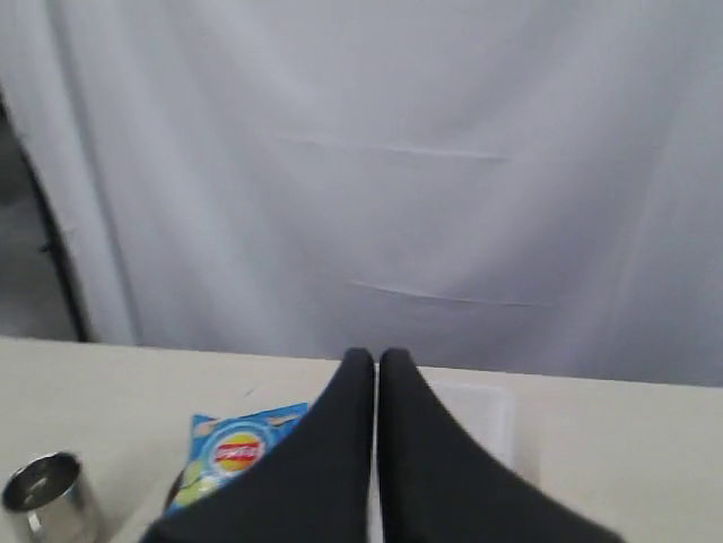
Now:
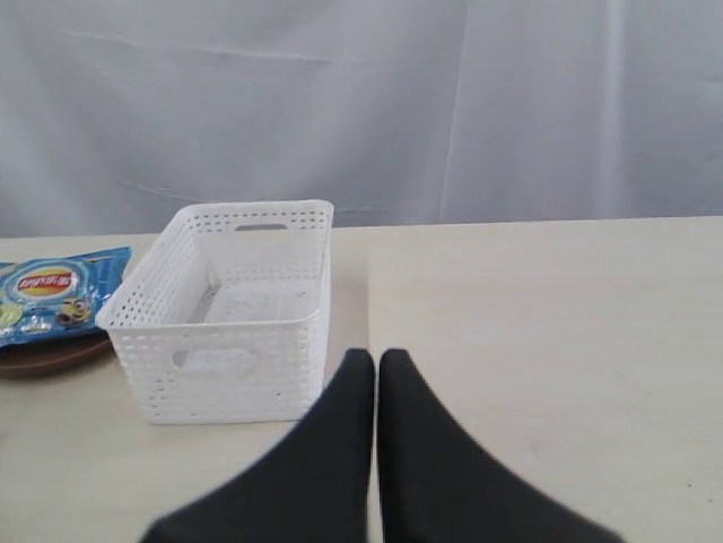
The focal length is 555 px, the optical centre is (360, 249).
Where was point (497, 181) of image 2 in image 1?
[686, 291]
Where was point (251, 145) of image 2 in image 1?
[415, 238]
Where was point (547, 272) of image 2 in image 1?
out of view
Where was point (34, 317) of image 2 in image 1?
hidden
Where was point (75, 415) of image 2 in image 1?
out of view
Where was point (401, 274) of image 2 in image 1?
[585, 463]
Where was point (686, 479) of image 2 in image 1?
out of view
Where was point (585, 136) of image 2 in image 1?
out of view
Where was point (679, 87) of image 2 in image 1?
out of view
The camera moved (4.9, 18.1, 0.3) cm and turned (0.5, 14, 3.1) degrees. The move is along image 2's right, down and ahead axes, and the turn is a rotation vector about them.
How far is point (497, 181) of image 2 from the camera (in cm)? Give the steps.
Same point in image 1: (686, 291)
Lens distortion: small
Corrected for the turn = (686, 291) rotated by (-0.5, -14, -3.1) degrees = (525, 279)
Disparity in y = 279 − 181 = 98 px
Pixels from centre = 279 − 249 = 30 px
Depth = (focal length × move down − pixels from centre × move ahead) ÷ disparity = (555 × 18.1 − 30 × 0.3) ÷ 98 = (10045.5 − 9) ÷ 98 = 10036.5 ÷ 98 = 102.4 cm
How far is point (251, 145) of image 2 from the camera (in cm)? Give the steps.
Same point in image 1: (415, 238)
Lens distortion: small
Corrected for the turn = (415, 238) rotated by (-0.5, -14, -3.1) degrees = (278, 244)
Disparity in y = 244 − 145 = 99 px
Pixels from centre = 244 − 249 = -5 px
Depth = (focal length × move down − pixels from centre × move ahead) ÷ disparity = (555 × 18.1 − (-5) × 0.3) ÷ 99 = (10045.5 − (-1.5)) ÷ 99 = 10047 ÷ 99 = 101.5 cm
